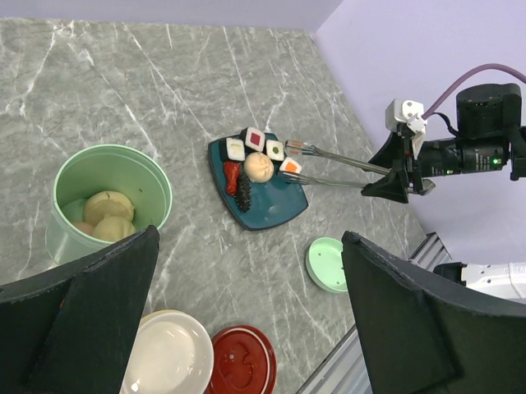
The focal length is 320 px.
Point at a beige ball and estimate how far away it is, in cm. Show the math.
Location: (108, 203)
Endpoints: (83, 210), (131, 204)
Apparent size = sqrt((131 - 83)^2 + (210 - 204)^2) = 48 px
Physical size: about 5.6 cm
Distance from the camera = focal length * physical size / apparent size = 320 * 5.6 / 48 = 37.3 cm
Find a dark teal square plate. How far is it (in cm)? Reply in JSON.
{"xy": [278, 201], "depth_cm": 61.3}
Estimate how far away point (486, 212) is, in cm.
83.2
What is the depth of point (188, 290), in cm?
46.8
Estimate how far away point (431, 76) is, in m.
0.818
